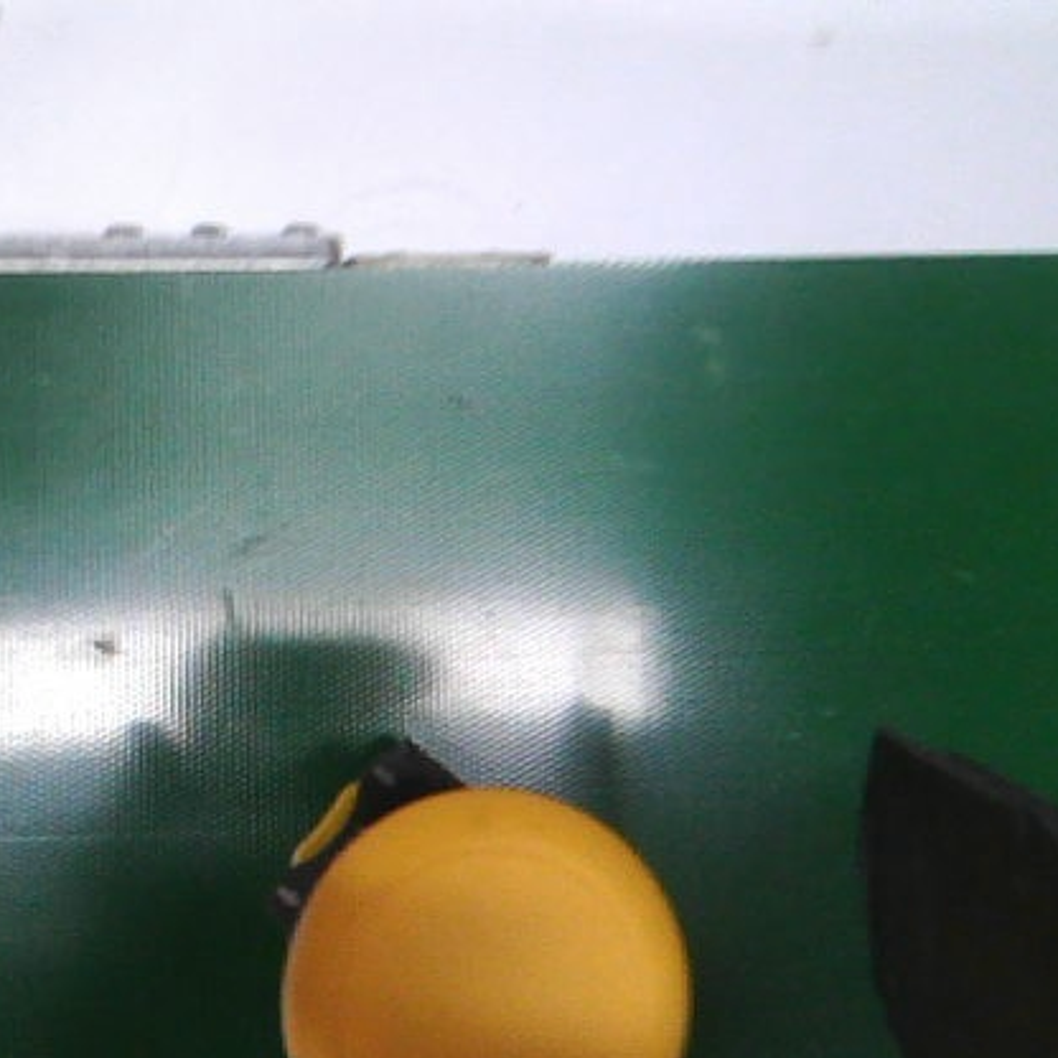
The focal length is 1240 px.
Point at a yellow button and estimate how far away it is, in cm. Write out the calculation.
Position in the image: (489, 967)
Edge pixels: (283, 1000), (690, 1000)
Span in the image = 690 − 283 = 407 px
Real span ≈ 3.8 cm
Depth = focal length × real span / span in the image = 1240 × 3.8 / 407 = 11.6 cm
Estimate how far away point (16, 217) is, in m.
0.259
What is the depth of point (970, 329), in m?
0.198
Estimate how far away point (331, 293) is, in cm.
19.3
